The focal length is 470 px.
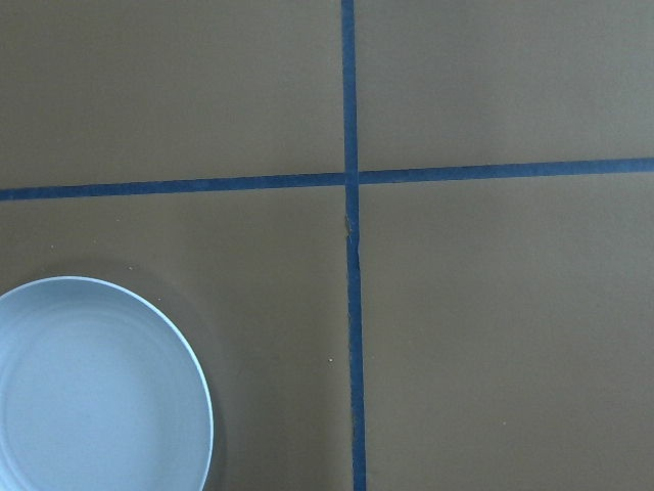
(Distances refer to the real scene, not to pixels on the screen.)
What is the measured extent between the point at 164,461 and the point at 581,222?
0.372m

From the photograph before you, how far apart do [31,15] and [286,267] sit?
31.1 centimetres

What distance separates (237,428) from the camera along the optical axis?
1.239ft

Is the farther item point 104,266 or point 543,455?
point 104,266

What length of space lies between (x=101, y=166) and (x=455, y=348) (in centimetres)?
32.3

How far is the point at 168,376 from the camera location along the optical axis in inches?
14.86

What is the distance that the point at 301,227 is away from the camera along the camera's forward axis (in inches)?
14.81

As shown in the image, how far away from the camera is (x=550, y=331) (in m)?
0.355

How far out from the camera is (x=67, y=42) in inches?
15.77

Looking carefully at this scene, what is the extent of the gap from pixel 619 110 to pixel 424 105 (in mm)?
145

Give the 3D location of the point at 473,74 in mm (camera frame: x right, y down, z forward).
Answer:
(112, -131, 365)

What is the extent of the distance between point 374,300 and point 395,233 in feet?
0.179

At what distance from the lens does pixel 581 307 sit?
0.353m

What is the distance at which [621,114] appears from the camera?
35.4 cm

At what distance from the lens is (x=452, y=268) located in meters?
0.363

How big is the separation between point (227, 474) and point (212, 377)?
7.7 cm

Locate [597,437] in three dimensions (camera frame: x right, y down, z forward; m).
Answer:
(0.200, 0.144, 0.350)

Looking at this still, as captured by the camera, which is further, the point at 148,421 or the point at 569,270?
the point at 148,421

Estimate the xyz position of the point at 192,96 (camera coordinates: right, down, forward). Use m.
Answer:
(-0.111, -0.121, 0.388)

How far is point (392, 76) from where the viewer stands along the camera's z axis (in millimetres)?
372

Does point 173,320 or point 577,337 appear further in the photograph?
point 173,320
